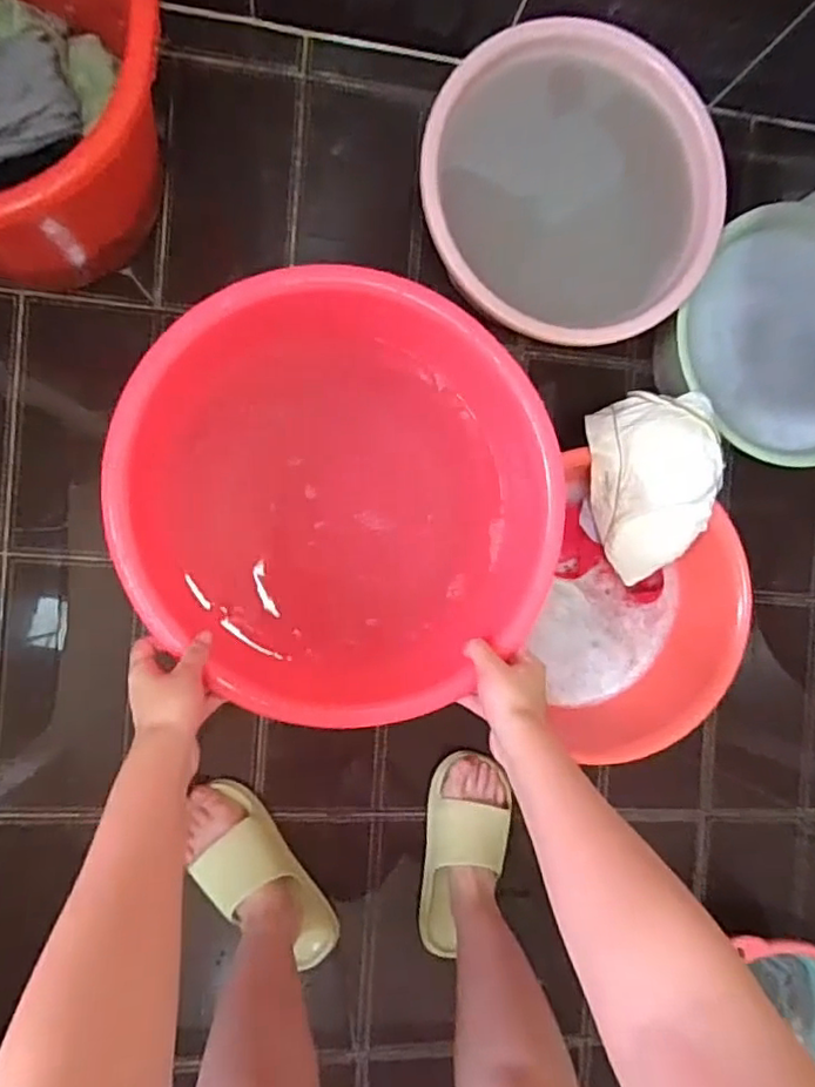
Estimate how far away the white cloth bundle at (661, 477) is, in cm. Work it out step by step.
Edges: (633, 391), (633, 587)
Physical span ≈ 23.1 cm
Apparent span = 587 − 391 = 196 px
Focal length ≈ 700 px
Depth = focal length × physical span / apparent span = 700 × 23.1 / 196 = 82.5 cm
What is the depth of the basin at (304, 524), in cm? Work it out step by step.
Edges: (99, 493), (562, 493)
Physical span ≈ 40.3 cm
Apparent span = 562 − 99 = 463 px
Depth = focal length × physical span / apparent span = 700 × 40.3 / 463 = 60.9 cm
